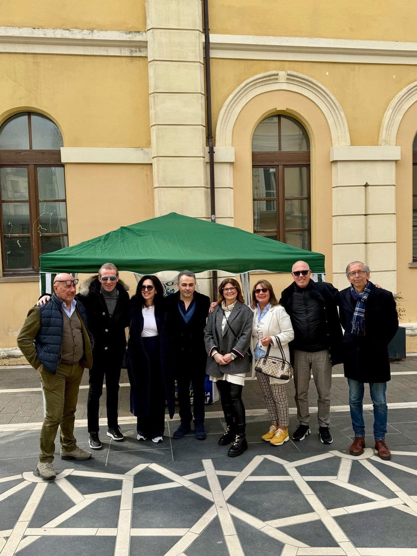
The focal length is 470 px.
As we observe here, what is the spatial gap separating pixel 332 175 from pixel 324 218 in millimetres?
846

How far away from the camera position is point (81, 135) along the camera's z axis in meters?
8.54

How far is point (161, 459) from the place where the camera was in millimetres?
4750

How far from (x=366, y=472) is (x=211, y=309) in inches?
86.2

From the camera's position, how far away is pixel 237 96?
8.95 meters

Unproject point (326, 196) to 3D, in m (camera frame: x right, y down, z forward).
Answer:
(2.32, -1.61, 9.36)

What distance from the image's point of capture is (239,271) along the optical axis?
5785 millimetres

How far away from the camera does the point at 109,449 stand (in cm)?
500

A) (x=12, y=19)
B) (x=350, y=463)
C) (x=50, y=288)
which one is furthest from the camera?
(x=12, y=19)

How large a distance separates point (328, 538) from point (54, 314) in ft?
9.56

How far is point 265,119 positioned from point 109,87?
3.06m

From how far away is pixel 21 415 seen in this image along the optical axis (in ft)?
20.0

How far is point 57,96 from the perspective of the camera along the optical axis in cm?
847

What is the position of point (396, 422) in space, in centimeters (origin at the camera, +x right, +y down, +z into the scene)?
(225, 173, 568)

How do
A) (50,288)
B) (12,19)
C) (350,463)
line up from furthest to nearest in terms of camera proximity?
(12,19) > (50,288) > (350,463)

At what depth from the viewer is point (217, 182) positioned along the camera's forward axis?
888cm

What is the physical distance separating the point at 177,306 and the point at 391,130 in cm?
652

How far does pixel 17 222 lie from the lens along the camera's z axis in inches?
346

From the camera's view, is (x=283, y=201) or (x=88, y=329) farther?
(x=283, y=201)

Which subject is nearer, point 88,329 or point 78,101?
point 88,329

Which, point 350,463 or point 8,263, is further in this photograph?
point 8,263

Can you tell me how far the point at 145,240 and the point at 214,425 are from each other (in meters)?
2.51

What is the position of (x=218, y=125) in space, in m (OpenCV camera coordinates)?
(0.19, -2.85, 8.88)
